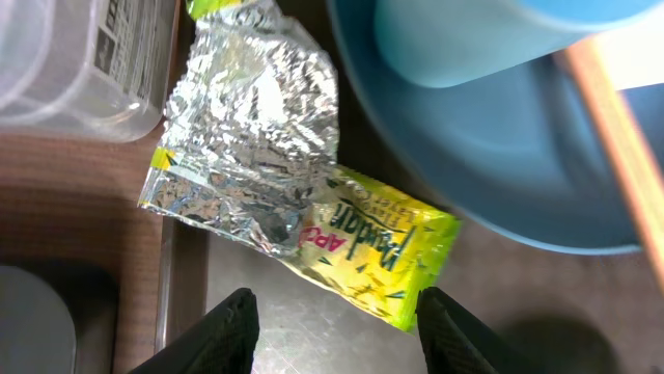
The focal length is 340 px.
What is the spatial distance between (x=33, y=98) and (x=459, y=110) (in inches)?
6.06

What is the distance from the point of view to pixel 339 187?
0.479ft

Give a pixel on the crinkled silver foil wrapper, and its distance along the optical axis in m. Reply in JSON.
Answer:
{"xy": [259, 145], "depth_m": 0.116}

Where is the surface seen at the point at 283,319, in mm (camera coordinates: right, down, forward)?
(-23, 59, 151)

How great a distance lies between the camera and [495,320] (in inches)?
6.57

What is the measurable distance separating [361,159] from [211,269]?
3.25 inches

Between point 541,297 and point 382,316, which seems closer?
point 382,316

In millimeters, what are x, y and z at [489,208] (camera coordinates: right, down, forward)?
(59, 8, 129)

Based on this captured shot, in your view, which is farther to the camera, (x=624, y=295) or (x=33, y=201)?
(x=624, y=295)

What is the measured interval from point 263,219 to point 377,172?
0.06 m

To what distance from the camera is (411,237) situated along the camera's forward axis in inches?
5.85

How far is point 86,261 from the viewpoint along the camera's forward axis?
14.0cm

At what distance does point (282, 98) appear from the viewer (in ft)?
0.37

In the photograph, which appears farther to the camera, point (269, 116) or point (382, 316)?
point (382, 316)

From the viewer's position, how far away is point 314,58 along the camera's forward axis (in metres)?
0.11

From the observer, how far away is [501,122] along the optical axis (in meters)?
0.16

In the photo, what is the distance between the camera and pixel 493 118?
16.4cm
